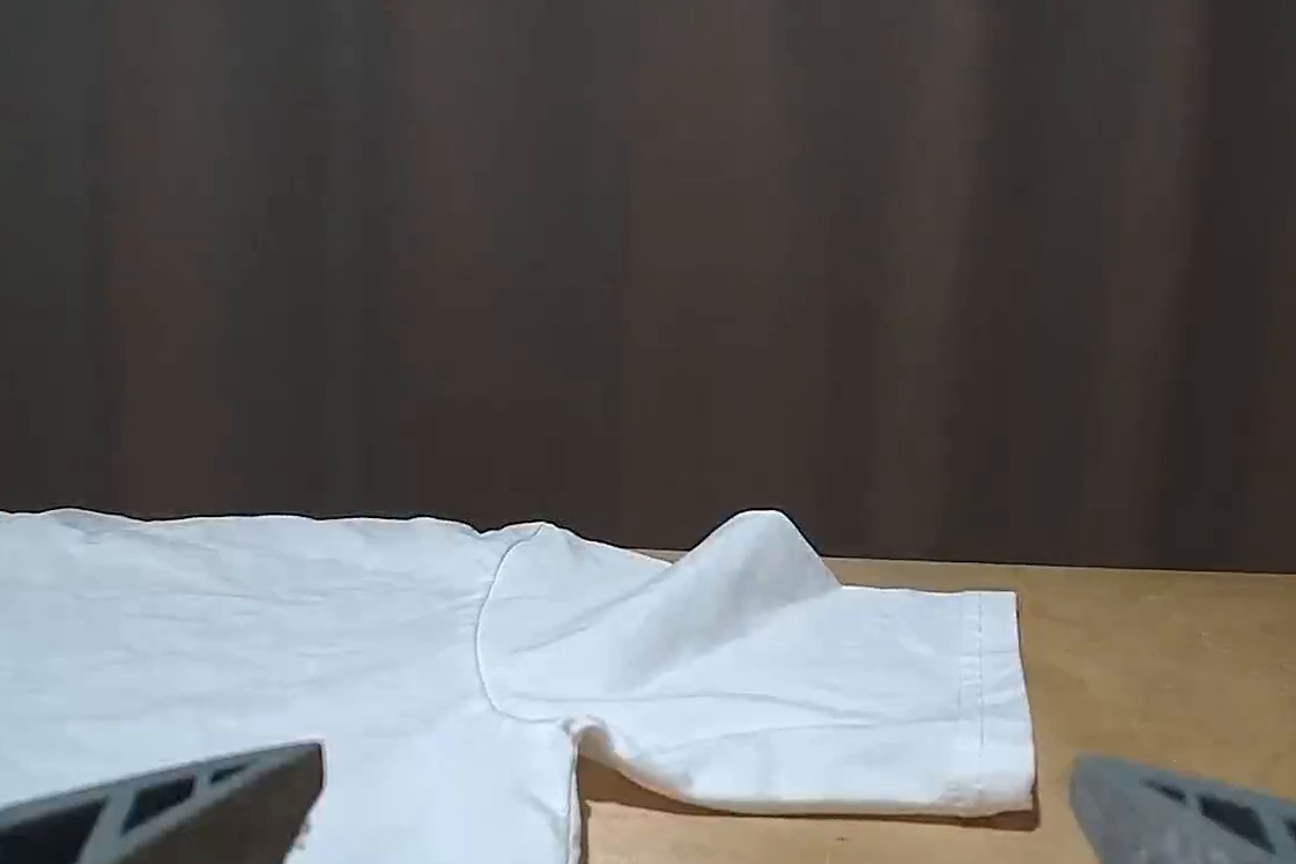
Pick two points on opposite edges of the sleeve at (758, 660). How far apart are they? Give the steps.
Physical size ≈ 17.7 cm
Opposite edges: (477, 655), (1021, 666)
Size in the image = √((1021 − 477)² + (666 − 655)²) = 544 px
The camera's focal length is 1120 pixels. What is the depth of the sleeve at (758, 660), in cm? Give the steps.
Distance from the camera = focal length × physical size / size in the image = 1120 × 17.7 / 544 = 36.4 cm
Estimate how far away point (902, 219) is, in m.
1.008
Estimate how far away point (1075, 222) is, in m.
1.010
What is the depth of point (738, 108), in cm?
100.2
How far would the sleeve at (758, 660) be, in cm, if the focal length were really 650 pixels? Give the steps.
Distance from the camera = focal length × physical size / size in the image = 650 × 17.7 / 544 = 21.1 cm
